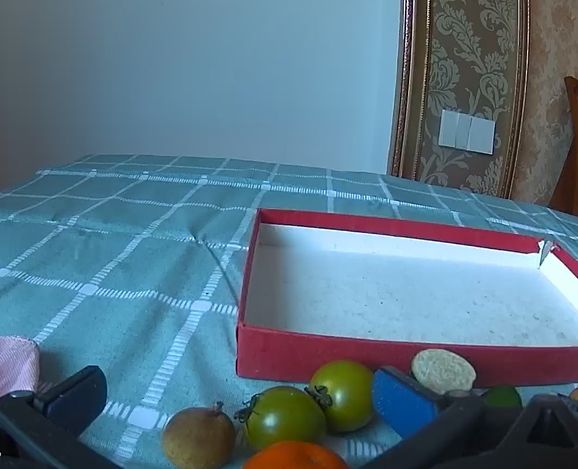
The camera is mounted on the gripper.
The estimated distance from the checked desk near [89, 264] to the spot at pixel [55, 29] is 0.767 meters.
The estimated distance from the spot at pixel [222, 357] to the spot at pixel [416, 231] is 0.237 meters.
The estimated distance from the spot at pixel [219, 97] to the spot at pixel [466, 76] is 0.607 meters.
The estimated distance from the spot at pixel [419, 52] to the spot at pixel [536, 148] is 0.530 meters.
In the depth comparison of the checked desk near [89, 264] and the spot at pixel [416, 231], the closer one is the checked desk near [89, 264].
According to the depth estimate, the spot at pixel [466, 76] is 0.890 meters from the camera.
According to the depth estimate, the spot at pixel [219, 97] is 0.874 meters from the camera.
